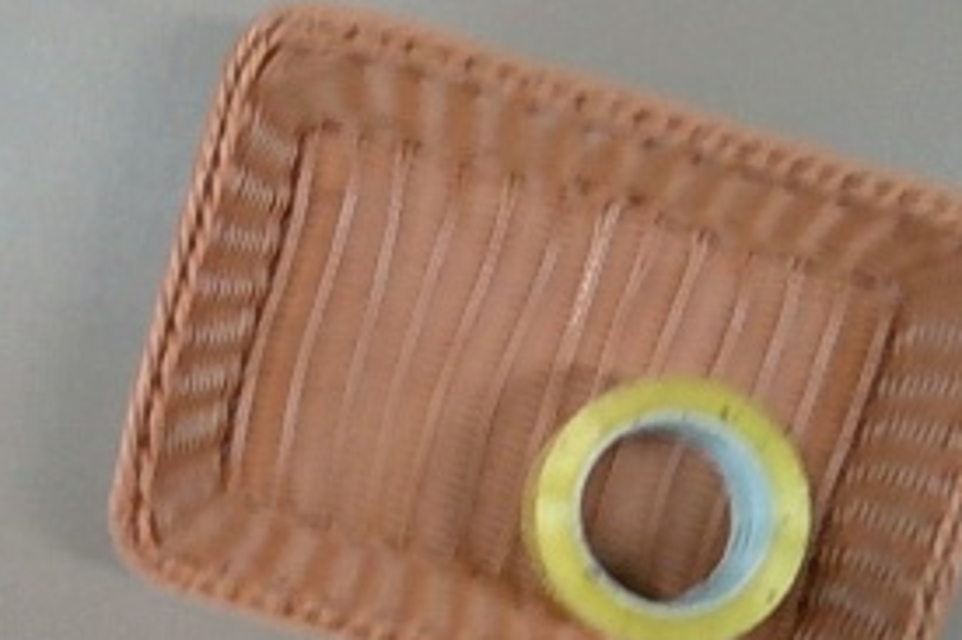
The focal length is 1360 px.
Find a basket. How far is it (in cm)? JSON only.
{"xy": [446, 239], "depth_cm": 60.3}
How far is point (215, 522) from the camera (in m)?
0.598
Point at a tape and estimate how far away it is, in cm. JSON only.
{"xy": [718, 421], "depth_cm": 55.8}
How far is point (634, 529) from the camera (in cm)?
61.9
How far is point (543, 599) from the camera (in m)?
0.620
